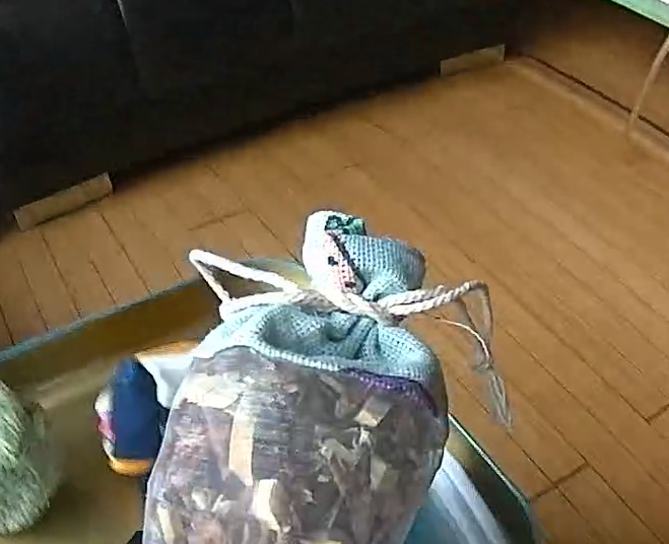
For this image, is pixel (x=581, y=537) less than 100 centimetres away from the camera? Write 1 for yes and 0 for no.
1

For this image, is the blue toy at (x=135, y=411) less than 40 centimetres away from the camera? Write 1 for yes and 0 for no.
1

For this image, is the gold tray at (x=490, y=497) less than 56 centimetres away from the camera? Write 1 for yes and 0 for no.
1

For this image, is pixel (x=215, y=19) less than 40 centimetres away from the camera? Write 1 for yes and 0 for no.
0

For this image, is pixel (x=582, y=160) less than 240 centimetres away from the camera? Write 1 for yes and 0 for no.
1

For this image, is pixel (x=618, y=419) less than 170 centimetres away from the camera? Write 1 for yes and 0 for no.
1

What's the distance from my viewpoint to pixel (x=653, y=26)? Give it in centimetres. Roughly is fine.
Pixel (x=653, y=26) sits about 146 centimetres away.

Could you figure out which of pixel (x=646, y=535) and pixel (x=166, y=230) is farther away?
Pixel (x=166, y=230) is deeper.

